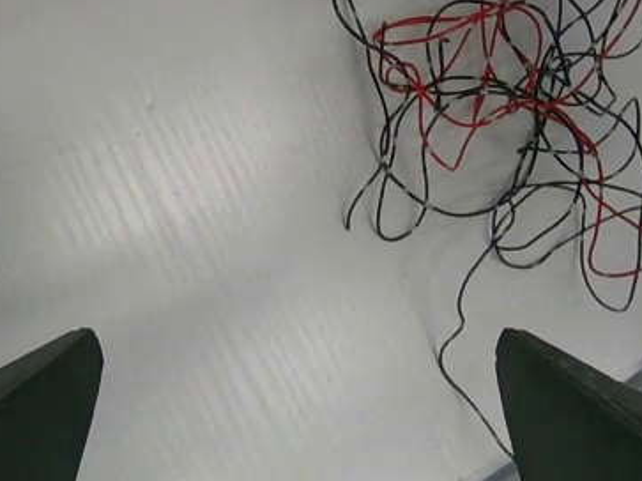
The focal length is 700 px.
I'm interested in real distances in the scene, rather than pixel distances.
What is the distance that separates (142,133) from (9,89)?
47mm

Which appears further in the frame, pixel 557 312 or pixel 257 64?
pixel 557 312

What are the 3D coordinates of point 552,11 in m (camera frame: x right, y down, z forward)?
(0.109, -0.107, 0.331)

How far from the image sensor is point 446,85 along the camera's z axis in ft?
1.013

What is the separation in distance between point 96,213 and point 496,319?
18.6 centimetres

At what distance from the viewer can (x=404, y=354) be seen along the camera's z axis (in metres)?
0.306

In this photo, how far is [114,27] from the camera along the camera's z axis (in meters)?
0.251

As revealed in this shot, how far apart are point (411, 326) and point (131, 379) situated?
0.401 feet

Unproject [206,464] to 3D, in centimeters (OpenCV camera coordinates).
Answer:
(-4.6, 8.9, 27.0)

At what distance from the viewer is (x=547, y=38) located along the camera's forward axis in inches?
13.01

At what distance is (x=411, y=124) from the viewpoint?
0.992 feet

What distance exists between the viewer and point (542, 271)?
33.5 cm

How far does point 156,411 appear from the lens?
0.859 feet

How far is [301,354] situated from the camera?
286mm

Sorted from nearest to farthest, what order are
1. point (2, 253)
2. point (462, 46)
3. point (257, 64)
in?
1. point (2, 253)
2. point (257, 64)
3. point (462, 46)

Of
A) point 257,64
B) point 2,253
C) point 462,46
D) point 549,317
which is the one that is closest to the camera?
point 2,253

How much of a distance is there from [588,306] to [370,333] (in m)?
0.123

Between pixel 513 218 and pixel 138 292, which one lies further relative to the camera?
pixel 513 218

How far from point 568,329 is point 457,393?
0.070 m

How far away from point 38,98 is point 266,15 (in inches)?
3.65

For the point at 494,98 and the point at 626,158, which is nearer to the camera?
the point at 494,98

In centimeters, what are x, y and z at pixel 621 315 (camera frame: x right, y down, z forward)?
(15.5, 3.9, 35.8)

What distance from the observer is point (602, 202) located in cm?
34.9
